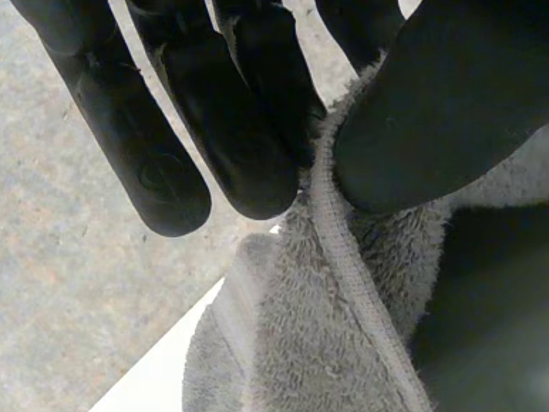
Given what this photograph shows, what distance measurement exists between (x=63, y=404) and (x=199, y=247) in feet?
0.78

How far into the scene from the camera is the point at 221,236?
697 millimetres

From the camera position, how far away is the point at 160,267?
67.8cm

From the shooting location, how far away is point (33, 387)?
25.41 inches

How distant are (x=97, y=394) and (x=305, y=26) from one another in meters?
0.52

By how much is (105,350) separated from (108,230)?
0.14 m

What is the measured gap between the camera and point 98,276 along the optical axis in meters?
0.66

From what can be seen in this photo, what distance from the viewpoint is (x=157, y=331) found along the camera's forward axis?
678mm

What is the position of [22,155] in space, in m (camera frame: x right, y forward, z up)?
(-0.276, 0.638, 0.055)

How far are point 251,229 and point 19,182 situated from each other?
26.5cm

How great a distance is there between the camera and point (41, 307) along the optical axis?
2.121ft

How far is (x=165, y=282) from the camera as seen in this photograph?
68.0cm

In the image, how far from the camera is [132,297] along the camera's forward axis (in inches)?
26.43

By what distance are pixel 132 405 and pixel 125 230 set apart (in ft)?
0.67

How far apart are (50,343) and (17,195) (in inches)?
6.70

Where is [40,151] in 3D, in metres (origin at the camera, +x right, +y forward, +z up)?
(-0.258, 0.643, 0.060)

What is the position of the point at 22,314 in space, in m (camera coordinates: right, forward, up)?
(-0.280, 0.641, -0.122)

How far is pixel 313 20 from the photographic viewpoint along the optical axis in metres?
0.72
